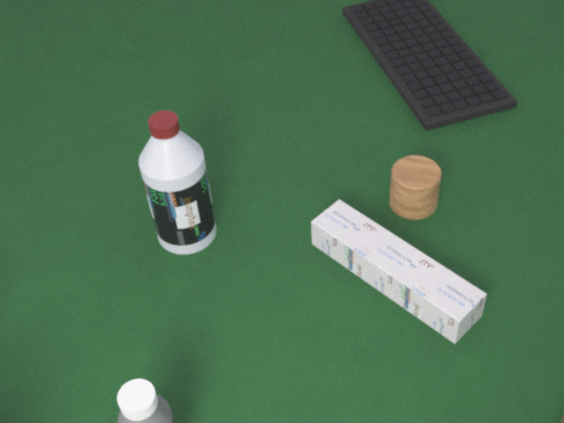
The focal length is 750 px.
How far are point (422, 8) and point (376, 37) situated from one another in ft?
0.341

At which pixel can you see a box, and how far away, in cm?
(398,270), 76.3 cm

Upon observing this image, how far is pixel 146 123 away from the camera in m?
1.008

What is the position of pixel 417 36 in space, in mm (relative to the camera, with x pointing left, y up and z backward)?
(-196, 254, -1088)

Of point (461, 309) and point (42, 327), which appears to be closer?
point (461, 309)

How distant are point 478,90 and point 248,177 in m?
0.331

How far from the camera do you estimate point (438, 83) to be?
1008 mm

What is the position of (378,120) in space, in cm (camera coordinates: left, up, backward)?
(-12.7, 12.0, -98.8)

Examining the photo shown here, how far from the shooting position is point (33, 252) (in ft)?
2.820

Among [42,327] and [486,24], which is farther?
[486,24]

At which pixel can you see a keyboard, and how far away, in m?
(427,62), 1.042 m

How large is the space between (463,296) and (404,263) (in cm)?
7.0

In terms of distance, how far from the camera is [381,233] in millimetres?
799

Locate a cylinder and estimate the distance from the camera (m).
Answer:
[414,187], 0.827 m

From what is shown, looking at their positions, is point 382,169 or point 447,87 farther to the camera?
point 447,87

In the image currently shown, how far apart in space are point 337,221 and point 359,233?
3.0cm

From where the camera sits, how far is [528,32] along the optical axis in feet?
3.636

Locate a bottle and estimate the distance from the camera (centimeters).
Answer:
(177, 187), 77.0 centimeters

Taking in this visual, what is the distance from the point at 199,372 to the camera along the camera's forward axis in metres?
0.739

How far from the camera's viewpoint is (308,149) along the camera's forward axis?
956 millimetres

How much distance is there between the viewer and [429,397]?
0.707 meters
